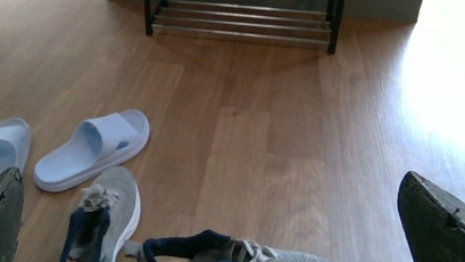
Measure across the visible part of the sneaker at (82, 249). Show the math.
Real span ≈ 7.0 cm
Edges: (64, 245), (115, 258)
Span in pixels = sqrt((115 - 64)^2 + (258 - 245)^2) = 53 px
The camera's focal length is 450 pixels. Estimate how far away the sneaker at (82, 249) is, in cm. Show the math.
Depth = focal length * real span / span in pixels = 450 * 7.0 / 53 = 59.4 cm
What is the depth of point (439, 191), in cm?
8.8
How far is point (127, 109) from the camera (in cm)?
95.6
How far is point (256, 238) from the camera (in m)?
0.686
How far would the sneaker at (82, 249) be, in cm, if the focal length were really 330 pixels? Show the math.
Depth = focal length * real span / span in pixels = 330 * 7.0 / 53 = 43.6 cm
